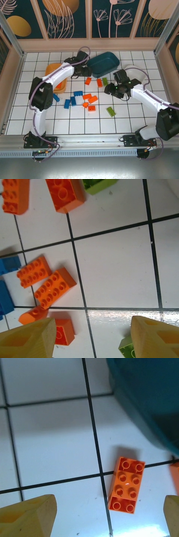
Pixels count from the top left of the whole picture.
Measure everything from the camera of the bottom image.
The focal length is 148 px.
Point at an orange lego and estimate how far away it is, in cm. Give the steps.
Position in the image: (126, 485)
Endpoints: (120, 511), (131, 458)
Size in the image = √((131 - 120)² + (511 - 458)²) = 54 px
Real size ≈ 6.3 cm
Distance = focal length × real size / size in the image = 148 × 6.3 / 54 = 17.3 cm
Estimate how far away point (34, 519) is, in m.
0.069
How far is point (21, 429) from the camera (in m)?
0.177
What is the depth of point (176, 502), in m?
0.079
